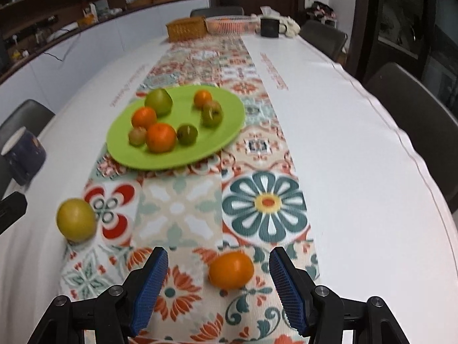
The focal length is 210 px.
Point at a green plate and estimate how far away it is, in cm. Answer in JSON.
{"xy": [211, 141], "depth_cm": 25.6}
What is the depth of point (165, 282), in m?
0.175
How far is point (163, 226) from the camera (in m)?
0.209
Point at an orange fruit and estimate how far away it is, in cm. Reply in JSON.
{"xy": [231, 270], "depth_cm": 15.3}
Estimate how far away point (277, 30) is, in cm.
64.3
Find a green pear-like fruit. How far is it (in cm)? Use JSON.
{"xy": [159, 100], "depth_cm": 28.9}
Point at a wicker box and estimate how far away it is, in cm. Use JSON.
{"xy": [188, 28], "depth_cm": 66.0}
